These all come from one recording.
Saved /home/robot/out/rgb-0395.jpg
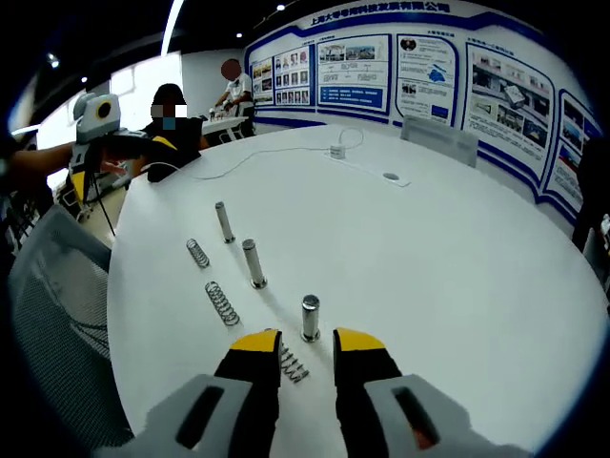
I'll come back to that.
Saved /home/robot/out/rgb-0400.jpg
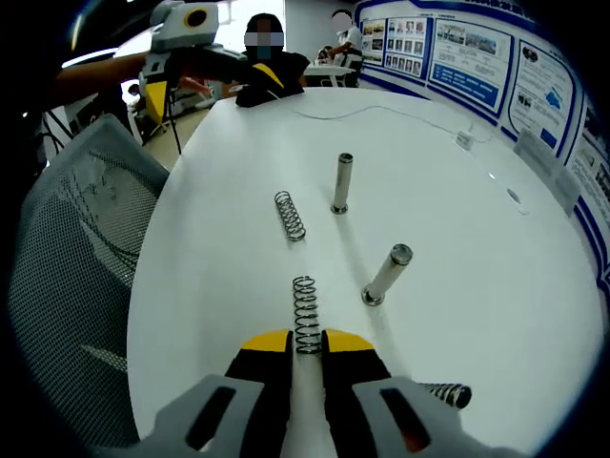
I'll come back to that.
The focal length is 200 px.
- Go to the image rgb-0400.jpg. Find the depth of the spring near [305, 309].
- Roughly 131 millimetres from the viewpoint.
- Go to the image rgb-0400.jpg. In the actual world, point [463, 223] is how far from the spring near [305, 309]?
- Roughly 200 millimetres in a straight line.
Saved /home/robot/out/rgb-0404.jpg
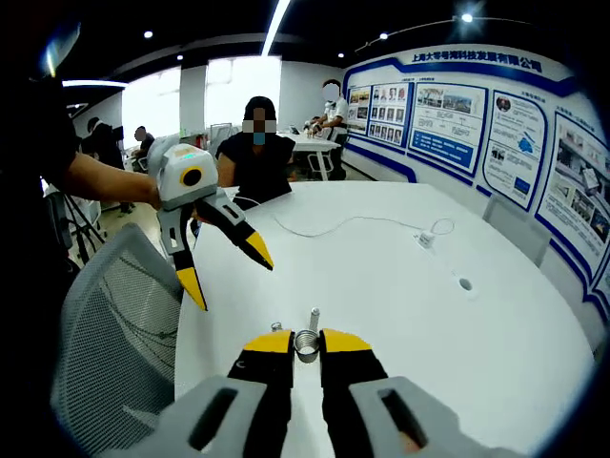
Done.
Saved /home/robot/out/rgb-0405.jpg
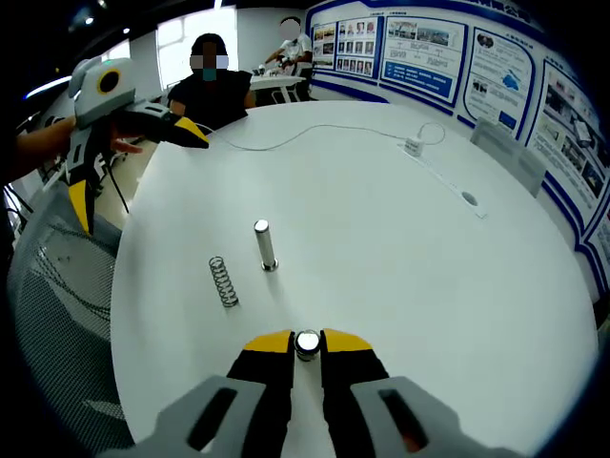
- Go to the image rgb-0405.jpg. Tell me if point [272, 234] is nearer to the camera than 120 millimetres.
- no
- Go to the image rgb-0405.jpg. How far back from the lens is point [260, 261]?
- It's 199 millimetres away.
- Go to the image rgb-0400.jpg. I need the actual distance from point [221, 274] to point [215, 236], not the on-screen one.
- Somewhere around 42 millimetres.
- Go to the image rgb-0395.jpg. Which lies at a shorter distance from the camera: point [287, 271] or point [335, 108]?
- Should be point [287, 271].
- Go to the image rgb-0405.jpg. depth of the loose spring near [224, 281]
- It's roughly 174 millimetres from the lens.
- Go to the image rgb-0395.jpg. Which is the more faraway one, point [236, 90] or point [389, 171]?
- Point [236, 90] is further away.
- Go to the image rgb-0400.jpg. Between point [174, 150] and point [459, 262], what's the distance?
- 2937 millimetres or so.
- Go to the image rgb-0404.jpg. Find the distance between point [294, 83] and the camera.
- Somewhere near 3595 millimetres.
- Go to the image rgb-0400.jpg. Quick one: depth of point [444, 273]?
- It's about 146 millimetres away.
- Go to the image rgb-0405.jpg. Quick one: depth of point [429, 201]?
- Looks like 277 millimetres.
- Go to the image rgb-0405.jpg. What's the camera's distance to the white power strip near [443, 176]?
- About 342 millimetres from the camera.
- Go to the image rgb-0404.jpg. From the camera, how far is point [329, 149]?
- Estimated at 2158 millimetres.
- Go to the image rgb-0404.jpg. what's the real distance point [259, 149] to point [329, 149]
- It comes to 1408 millimetres.
